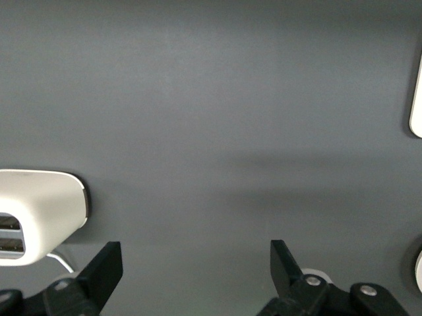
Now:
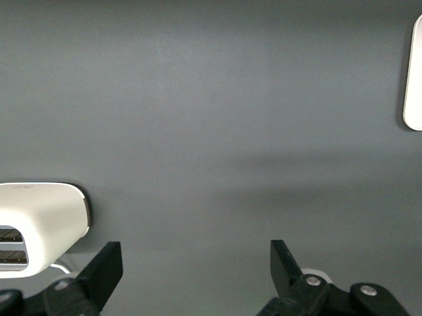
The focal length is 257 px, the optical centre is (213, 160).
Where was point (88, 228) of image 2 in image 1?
[86, 219]
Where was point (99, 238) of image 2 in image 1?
[96, 230]
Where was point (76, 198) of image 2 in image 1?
[76, 189]
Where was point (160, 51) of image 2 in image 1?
[168, 44]
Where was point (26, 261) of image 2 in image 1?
[22, 250]
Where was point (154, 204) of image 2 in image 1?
[154, 198]
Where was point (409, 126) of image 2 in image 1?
[414, 133]
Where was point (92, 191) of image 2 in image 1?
[92, 182]
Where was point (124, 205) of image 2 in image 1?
[123, 197]
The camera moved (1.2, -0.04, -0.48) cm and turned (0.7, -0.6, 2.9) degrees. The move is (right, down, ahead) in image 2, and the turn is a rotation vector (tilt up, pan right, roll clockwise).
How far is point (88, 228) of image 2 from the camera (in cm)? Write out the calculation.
In image 1: (86, 219)
Lens distortion: small
Corrected for the turn = (86, 219) rotated by (-0.7, 0.6, -2.9) degrees = (92, 228)
Disparity in x = 92 − 88 = 4 px, too small to triangulate
Depth by eye ≈ 58.3 cm
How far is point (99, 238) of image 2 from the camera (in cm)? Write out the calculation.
In image 1: (96, 230)
Lens distortion: small
Corrected for the turn = (96, 230) rotated by (-0.7, 0.6, -2.9) degrees = (103, 239)
Disparity in x = 103 − 99 = 4 px, too small to triangulate
Depth by eye ≈ 59.6 cm
